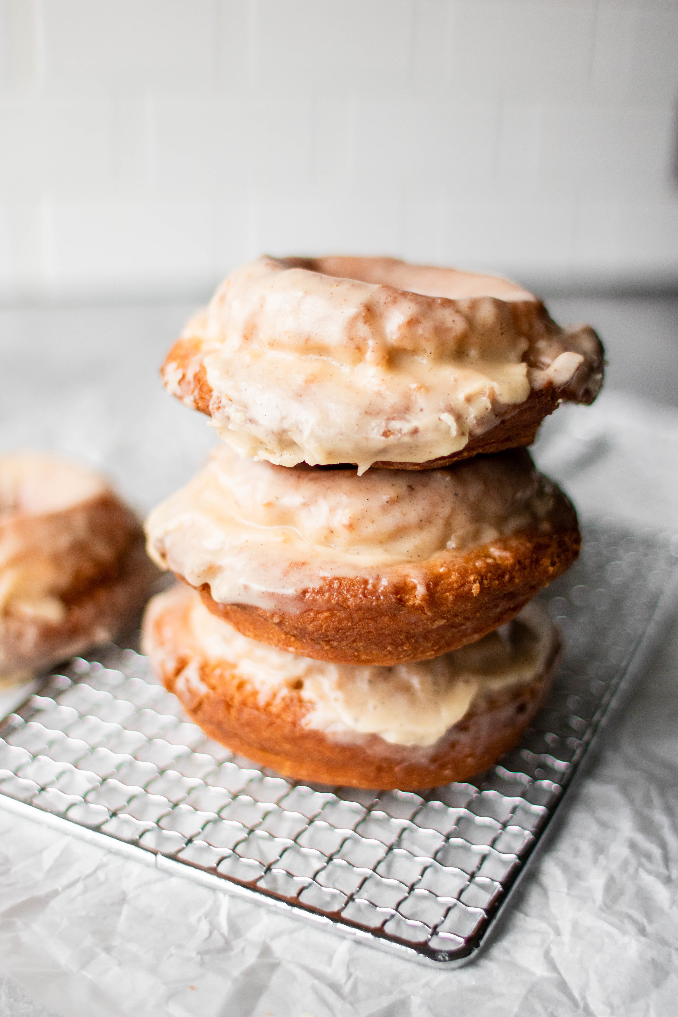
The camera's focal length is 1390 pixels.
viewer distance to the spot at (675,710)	0.342 m
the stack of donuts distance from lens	0.284 m
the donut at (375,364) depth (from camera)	0.271 m
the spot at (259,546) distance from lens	0.290 m
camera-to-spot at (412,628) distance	0.284 m
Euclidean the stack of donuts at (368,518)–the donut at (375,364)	0.033 m
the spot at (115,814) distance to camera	0.294 m
